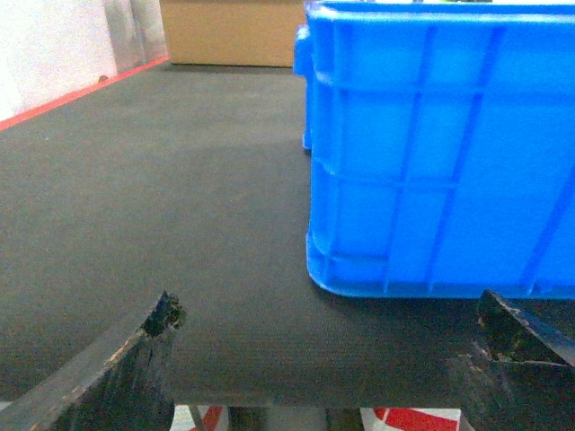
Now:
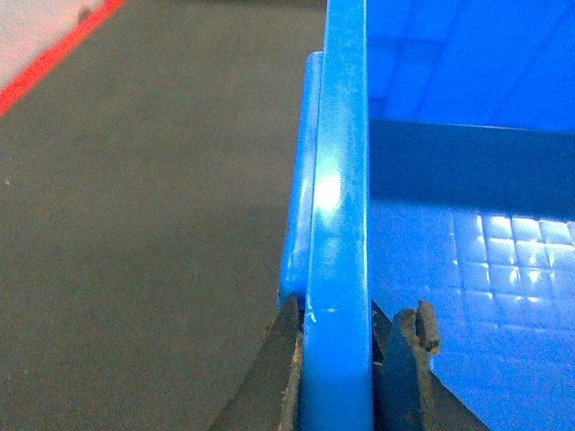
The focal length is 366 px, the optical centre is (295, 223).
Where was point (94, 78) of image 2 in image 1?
[115, 100]
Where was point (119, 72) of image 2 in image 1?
[135, 98]
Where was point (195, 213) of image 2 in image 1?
[210, 144]
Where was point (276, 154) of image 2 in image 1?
[271, 123]
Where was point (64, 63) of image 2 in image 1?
[88, 95]
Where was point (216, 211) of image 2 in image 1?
[228, 143]
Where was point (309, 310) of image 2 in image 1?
moved
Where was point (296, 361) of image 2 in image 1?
moved
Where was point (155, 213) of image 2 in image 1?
[177, 145]
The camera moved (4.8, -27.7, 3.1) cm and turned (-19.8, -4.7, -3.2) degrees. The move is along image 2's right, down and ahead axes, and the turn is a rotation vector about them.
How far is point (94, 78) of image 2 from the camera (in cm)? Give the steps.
Same point in image 1: (115, 100)
Lens distortion: small
Without the rotation = (115, 100) rotated by (19.8, 4.7, 3.2) degrees = (130, -69)
Parallax in y = -69 - 78 = -147 px
Pixels from centre = -69 - 223 = -292 px
Depth = (focal length · move down - pixels from centre · move ahead) / parallax = (366 · (-27.7) - (-292) · 3.1) / (-147) = (-10138.2 - (-905.2)) / (-147) = -9233 / (-147) = 62.8 cm
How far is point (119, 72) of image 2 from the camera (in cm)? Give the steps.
Same point in image 1: (135, 98)
Lens distortion: small
Without the rotation = (135, 98) rotated by (19.8, 4.7, 3.2) degrees = (153, -72)
Parallax in y = -72 - 72 = -144 px
Pixels from centre = -72 - 223 = -295 px
Depth = (focal length · move down - pixels from centre · move ahead) / parallax = (366 · (-27.7) - (-295) · 3.1) / (-144) = (-10138.2 - (-914.5)) / (-144) = -9223.7 / (-144) = 64.1 cm
